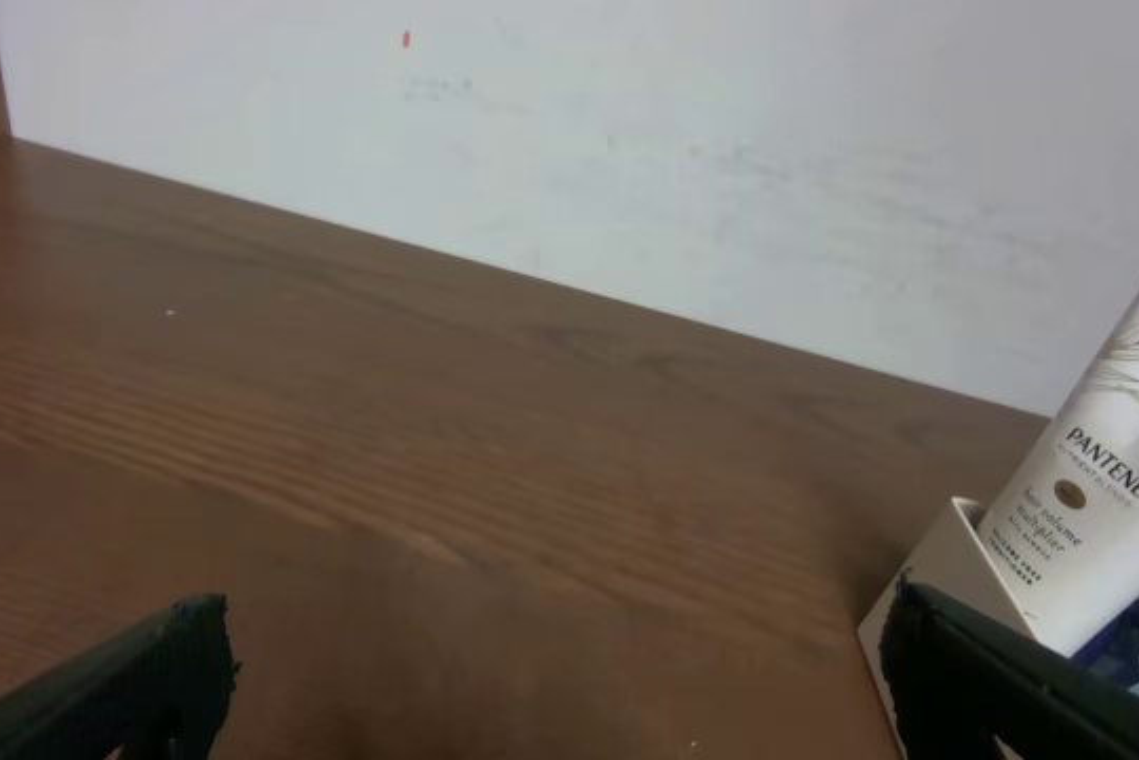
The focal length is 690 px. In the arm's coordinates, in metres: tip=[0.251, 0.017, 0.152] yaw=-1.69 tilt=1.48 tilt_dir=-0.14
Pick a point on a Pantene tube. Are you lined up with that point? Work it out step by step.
Pantene tube: at (1099, 516)
Where the gripper would land, going straight down: below the image
Error right in the image ≈ 0.201 m
Error up in the image ≈ 0.109 m
Image right, in the arm's axes = (cos(yaw), sin(yaw)) = (cos(-1.69), sin(-1.69)) = (-0.119, -0.993)
Image up, in the arm's axes = (-sin(yaw), cos(yaw)) = (0.993, -0.119)
Move = error right × image right + error up × image up = 0.201 × (-0.119, -0.993) + 0.109 × (0.993, -0.119) = (0.084, -0.213) m
Target = tip + move = (0.251, 0.017) + (0.084, -0.213) = (0.335, -0.196) m
Length of the move = √(0.084² + (-0.213)²) = 0.229 m
Lined up (within 0.02 m)? 0.229 ≥ 0.02, so no
